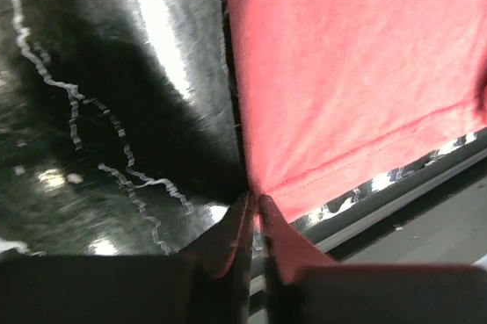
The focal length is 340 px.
What distance lies between the cloth at column 377, row 54 and the tips of the gripper? Report lengths in centimeters. No need to be exact. 8 centimetres.
